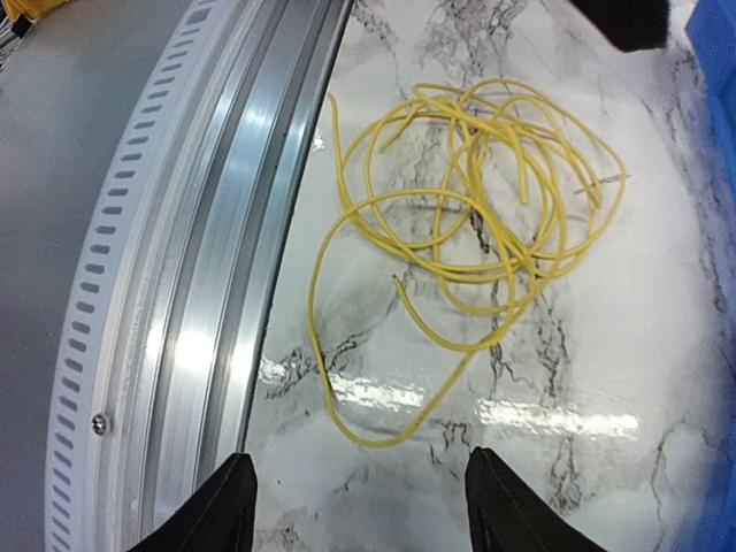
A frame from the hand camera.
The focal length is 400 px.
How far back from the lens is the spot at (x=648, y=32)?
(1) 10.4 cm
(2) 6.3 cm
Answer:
2
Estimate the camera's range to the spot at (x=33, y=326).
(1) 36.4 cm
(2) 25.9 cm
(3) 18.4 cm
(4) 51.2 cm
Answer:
3
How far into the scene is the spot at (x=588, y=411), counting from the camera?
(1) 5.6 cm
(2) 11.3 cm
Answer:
2
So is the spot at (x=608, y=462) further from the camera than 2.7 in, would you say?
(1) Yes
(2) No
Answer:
1
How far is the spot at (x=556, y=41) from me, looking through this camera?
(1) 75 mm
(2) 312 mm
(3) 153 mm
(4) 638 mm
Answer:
3
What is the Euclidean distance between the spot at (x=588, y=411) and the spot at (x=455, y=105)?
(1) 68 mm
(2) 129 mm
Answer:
2
